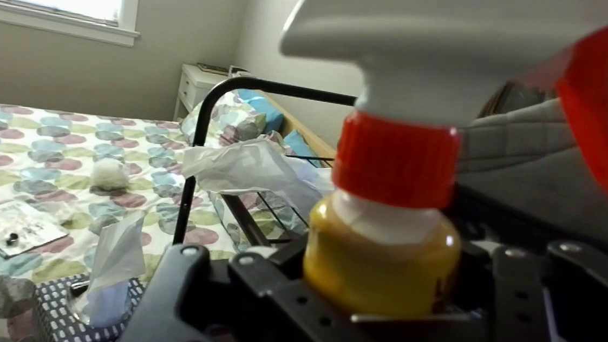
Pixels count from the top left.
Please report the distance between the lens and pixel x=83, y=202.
146.3 cm
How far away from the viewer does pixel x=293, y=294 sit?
9.6 cm
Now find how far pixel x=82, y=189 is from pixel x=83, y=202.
9.7 cm
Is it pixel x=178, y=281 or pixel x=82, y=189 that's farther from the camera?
pixel x=82, y=189
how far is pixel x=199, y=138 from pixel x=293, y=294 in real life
40.7 cm
